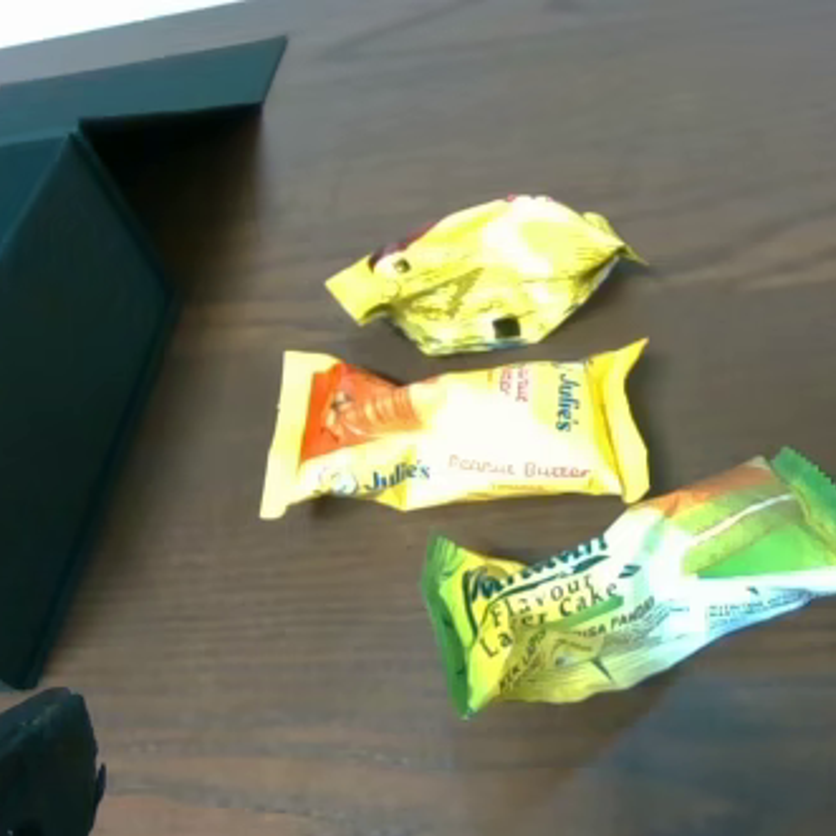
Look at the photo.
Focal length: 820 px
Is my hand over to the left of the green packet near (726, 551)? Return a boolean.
True

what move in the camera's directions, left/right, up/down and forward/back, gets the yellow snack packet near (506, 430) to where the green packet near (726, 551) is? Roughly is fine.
Right 5 centimeters / down 3 centimeters / back 4 centimeters.

